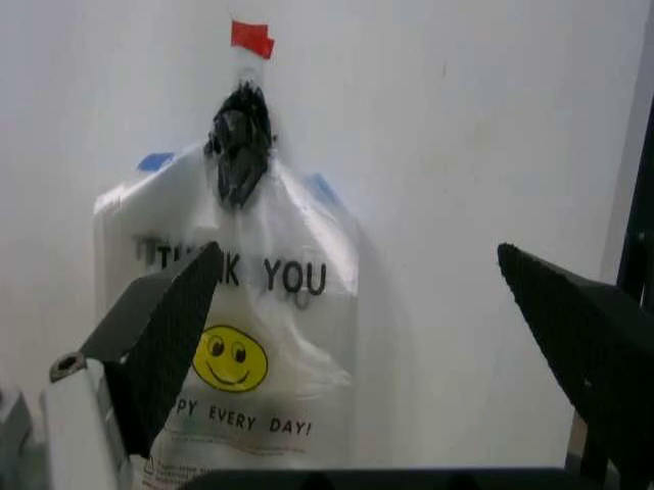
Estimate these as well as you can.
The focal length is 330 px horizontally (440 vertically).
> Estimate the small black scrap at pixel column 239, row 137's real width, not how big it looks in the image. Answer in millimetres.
Approx. 75 mm.
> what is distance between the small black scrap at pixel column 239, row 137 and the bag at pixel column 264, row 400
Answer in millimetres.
Approx. 256 mm.
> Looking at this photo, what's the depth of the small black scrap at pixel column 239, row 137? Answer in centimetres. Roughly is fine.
Approx. 42 cm.
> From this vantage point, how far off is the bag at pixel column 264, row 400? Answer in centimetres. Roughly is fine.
Approx. 43 cm.
